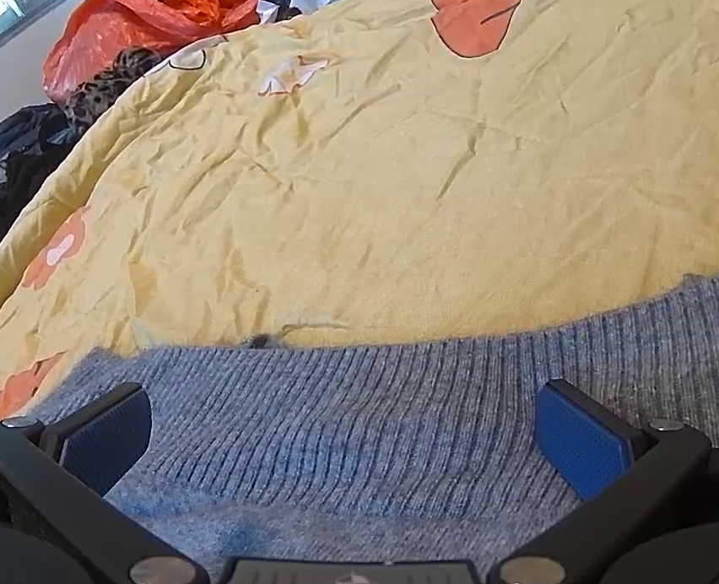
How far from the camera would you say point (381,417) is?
Point (381,417) sits about 15.3 cm away.
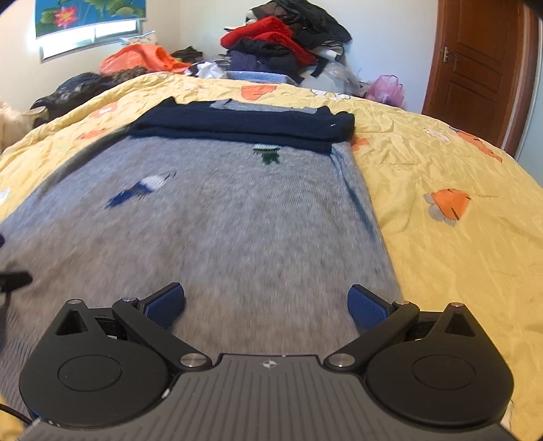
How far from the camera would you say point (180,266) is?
Point (180,266) sits about 15.9 cm away.
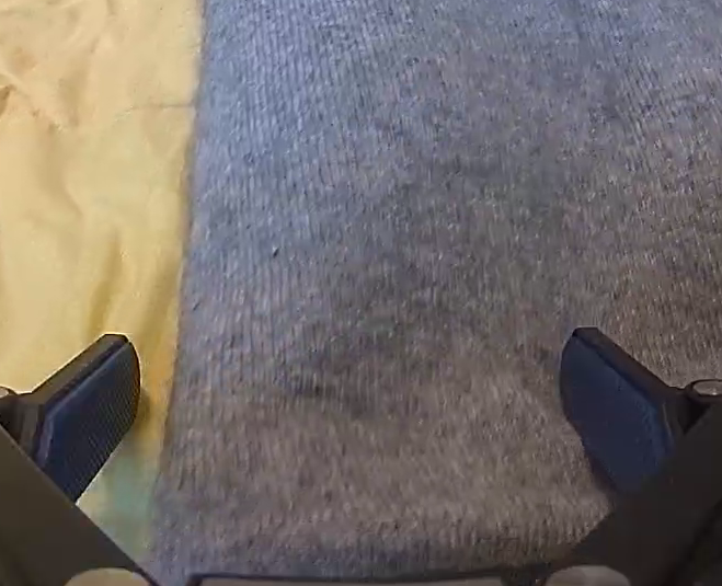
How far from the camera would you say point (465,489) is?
Point (465,489) sits about 13.2 cm away.
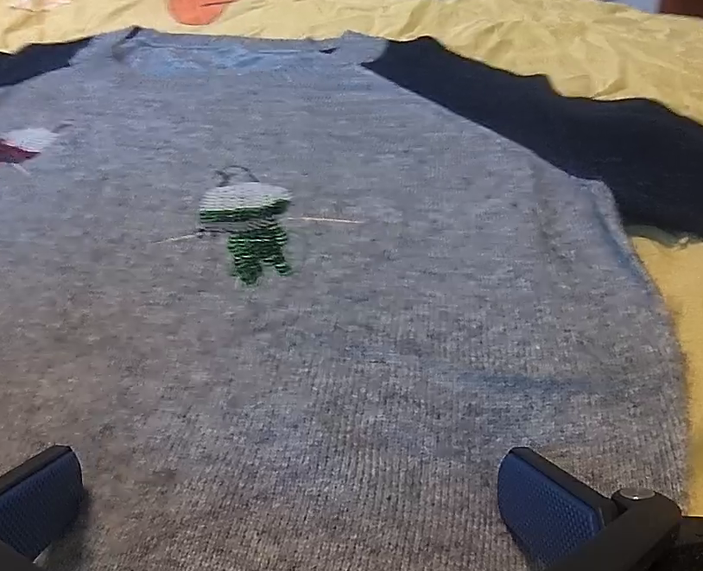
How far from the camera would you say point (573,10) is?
Point (573,10) sits about 48.3 cm away.
